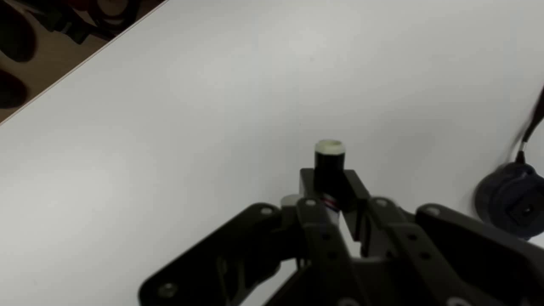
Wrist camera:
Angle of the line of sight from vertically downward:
7°
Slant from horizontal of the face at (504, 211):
15°
